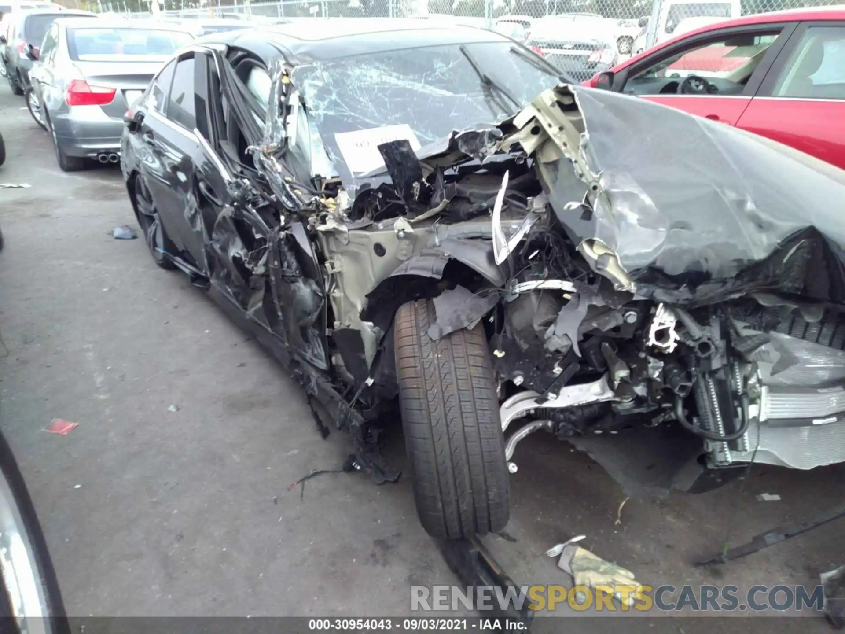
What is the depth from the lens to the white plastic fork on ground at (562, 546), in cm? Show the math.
Edge pixels: (547, 556), (583, 534)
Actual size parallel to the image plane ≈ 16.1 cm
Size in pixels = √((583 - 547)² + (556 - 534)²) = 42 px
Focal length ≈ 600 px
Distance = focal length · actual size / size in pixels = 600 · 16.1 / 42 = 230.0 cm
